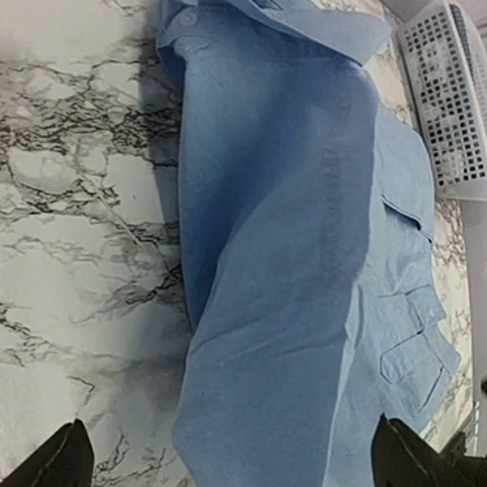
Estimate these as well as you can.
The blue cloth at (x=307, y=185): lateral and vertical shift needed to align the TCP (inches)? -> Right by 1.4 inches; up by 0.8 inches.
